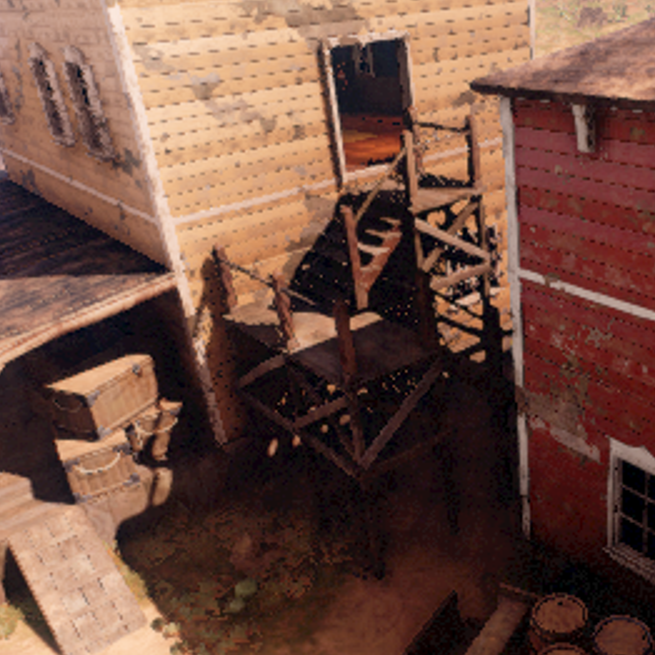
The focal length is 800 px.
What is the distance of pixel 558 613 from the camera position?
8174mm

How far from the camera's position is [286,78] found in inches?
528

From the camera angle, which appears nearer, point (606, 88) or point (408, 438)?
point (606, 88)

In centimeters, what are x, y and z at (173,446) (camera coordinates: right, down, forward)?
(-253, 210, 1466)

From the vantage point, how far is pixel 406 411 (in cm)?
1137

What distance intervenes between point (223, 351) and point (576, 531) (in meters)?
6.89

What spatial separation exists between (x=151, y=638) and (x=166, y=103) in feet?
25.3

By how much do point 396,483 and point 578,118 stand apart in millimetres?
8220

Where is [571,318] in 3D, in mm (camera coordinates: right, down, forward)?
(2739, -95, 8610)

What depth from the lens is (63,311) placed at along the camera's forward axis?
42.5ft

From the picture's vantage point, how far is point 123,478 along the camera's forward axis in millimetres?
13848

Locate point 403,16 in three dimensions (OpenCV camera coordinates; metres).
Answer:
(1.42, -5.38, 14.16)

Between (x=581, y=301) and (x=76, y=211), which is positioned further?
(x=76, y=211)

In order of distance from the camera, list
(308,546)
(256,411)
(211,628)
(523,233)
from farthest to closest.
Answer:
1. (256,411)
2. (308,546)
3. (211,628)
4. (523,233)

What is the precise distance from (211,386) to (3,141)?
981 cm

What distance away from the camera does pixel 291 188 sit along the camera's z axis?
1397cm

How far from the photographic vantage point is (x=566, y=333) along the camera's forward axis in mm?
8757

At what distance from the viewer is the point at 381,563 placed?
12010 mm

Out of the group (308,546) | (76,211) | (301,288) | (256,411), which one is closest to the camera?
(308,546)

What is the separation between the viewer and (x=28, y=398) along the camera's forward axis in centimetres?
1679

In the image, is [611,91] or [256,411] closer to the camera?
[611,91]

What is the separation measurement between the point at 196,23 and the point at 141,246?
380 centimetres

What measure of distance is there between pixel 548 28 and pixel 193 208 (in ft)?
82.5
